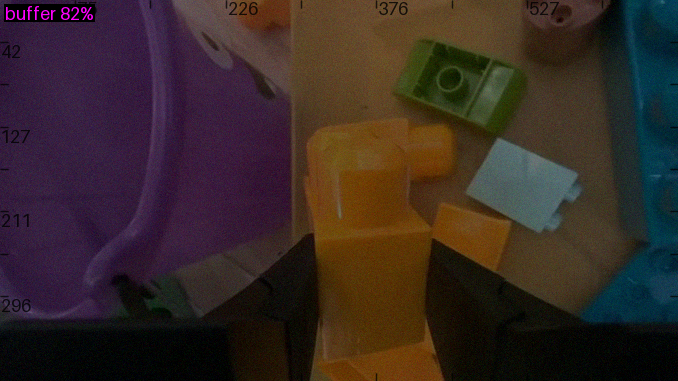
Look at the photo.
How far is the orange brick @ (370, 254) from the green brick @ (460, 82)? about 4.7 inches
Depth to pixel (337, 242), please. about 3.5 inches
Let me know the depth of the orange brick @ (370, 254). about 3.6 inches
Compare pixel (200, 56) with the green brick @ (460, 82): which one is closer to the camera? pixel (200, 56)
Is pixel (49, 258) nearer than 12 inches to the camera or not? yes
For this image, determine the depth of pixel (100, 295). about 4.4 inches
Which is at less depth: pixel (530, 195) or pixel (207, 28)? pixel (530, 195)
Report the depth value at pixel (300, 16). about 6.7 inches
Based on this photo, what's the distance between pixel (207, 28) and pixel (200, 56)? about 7.7 inches
